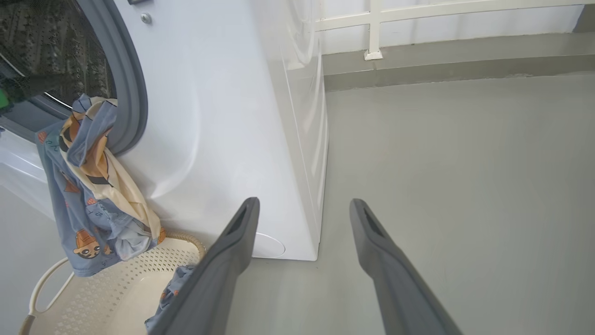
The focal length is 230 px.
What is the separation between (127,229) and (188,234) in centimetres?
10.2

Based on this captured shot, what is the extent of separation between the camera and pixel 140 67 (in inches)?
8.47

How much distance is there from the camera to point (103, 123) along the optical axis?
0.289 meters

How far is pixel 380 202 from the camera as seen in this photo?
20.68 inches

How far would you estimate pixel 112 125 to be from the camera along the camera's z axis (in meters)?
0.294

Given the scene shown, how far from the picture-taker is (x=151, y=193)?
1.135 feet

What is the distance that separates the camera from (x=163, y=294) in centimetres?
38.3

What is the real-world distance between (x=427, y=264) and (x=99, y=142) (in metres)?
0.550

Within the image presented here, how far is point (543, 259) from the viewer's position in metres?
0.371

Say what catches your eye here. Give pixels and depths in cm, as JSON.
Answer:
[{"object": "white rail", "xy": [372, 28], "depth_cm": 85.7}]

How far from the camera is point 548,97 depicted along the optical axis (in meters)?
0.673

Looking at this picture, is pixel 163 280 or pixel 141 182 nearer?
pixel 141 182

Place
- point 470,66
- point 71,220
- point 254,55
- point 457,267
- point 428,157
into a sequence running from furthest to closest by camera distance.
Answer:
1. point 470,66
2. point 428,157
3. point 457,267
4. point 71,220
5. point 254,55

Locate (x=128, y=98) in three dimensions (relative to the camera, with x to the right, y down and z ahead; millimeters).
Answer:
(-183, -75, 240)

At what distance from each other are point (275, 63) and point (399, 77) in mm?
812

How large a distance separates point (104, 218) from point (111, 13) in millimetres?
281

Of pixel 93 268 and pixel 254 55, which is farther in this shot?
pixel 93 268

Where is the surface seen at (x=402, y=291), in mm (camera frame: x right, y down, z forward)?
(28, 33, 60)
